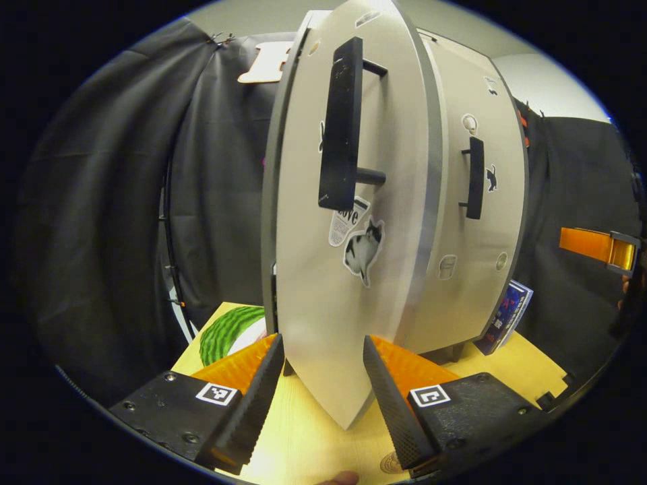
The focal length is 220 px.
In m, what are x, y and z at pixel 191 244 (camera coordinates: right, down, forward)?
(-0.436, 0.007, 0.615)

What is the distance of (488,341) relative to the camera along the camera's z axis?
0.415 metres

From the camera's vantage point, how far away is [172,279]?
61.7cm

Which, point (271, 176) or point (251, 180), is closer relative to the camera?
point (271, 176)

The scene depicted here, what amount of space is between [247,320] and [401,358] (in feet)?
1.451

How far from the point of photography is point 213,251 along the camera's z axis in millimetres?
663

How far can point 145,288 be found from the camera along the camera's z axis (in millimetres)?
479

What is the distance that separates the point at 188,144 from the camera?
529 mm

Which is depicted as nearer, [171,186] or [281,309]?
[281,309]

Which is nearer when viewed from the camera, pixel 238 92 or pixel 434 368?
pixel 434 368

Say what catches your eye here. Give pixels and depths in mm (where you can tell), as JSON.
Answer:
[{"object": "blue booklet", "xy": [507, 316]}, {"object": "green striped round mat", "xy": [228, 333], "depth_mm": 406}, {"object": "light wooden table", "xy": [302, 438]}]

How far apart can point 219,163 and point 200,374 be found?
68.6 cm

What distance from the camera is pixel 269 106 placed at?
56.0cm

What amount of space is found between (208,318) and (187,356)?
12.53 inches

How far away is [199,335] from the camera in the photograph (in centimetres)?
53.3

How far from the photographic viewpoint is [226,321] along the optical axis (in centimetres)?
44.3

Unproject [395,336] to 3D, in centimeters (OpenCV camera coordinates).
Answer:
(4.6, 6.9, 12.1)

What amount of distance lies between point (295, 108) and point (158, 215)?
0.561 metres
